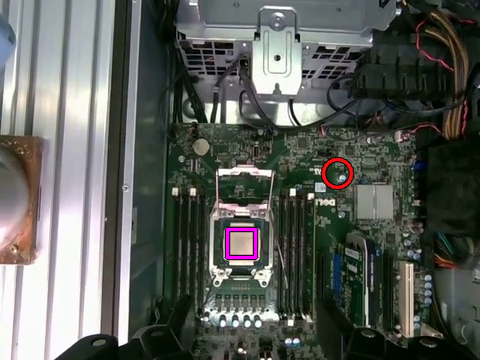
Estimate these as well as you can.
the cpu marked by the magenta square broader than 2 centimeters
Yes

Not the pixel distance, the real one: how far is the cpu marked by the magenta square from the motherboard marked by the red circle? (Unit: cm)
It's about 14.4 centimeters.

